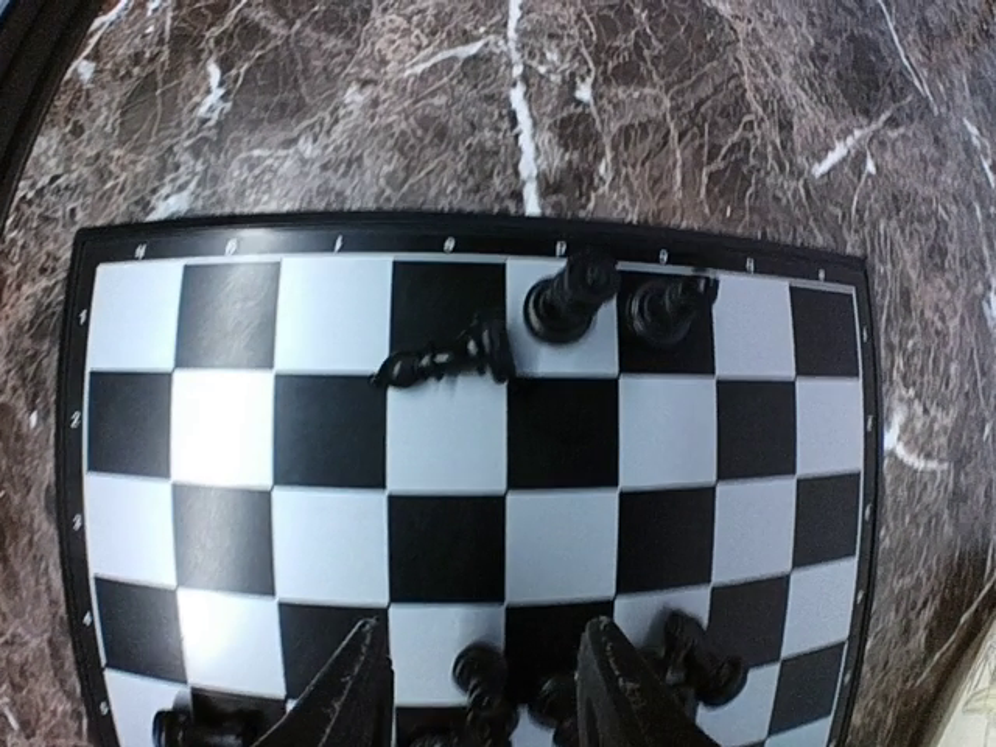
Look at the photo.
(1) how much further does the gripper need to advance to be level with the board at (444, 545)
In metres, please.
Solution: approximately 0.042 metres
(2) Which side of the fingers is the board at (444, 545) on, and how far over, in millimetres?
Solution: 11 millimetres to the left
